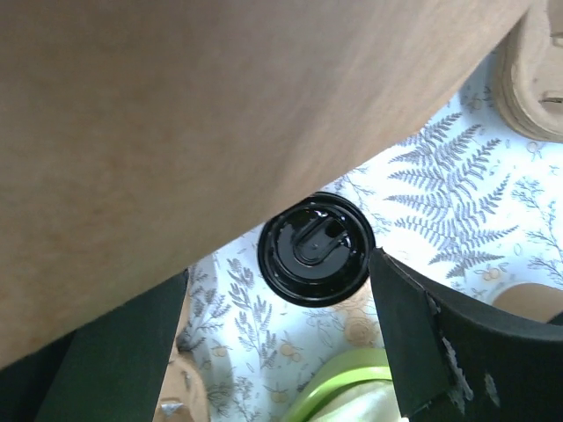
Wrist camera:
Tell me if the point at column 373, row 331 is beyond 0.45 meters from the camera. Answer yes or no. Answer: No.
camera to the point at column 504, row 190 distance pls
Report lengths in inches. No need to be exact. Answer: The z-distance from the camera to the point at column 504, row 190 is 11 inches.
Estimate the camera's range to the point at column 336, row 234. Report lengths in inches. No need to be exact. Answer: Looking through the camera, the point at column 336, row 234 is about 11 inches away.
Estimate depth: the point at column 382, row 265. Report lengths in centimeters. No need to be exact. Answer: The point at column 382, row 265 sits 13 centimeters from the camera.
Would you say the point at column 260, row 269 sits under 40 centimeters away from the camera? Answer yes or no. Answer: Yes.
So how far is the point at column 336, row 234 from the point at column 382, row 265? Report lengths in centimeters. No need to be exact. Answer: The actual distance between the point at column 336, row 234 and the point at column 382, row 265 is close to 14 centimeters.
